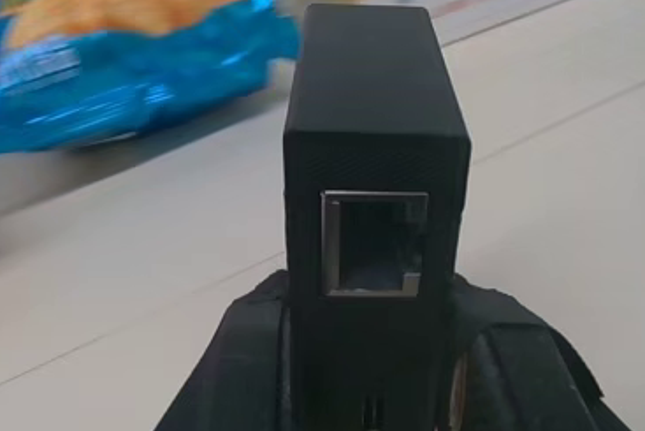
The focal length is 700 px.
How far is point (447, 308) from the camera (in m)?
0.082
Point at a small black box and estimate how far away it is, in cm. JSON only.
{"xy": [376, 169], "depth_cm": 7.5}
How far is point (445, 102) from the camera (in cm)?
8.0
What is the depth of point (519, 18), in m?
0.329
